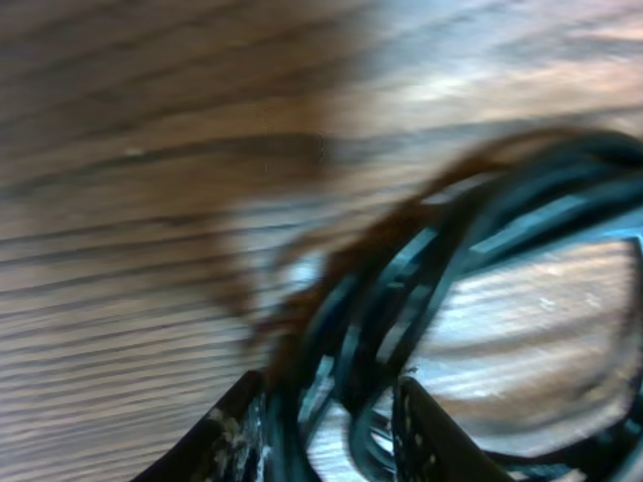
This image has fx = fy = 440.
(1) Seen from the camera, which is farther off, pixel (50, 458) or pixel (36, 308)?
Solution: Pixel (50, 458) lies farther out.
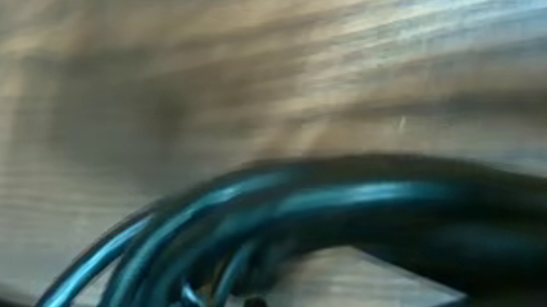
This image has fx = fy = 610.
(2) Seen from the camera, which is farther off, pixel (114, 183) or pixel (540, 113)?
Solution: Pixel (114, 183) lies farther out.
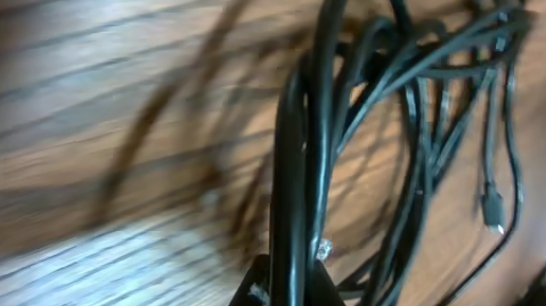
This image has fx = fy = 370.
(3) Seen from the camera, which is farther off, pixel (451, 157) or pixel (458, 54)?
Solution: Pixel (451, 157) lies farther out.
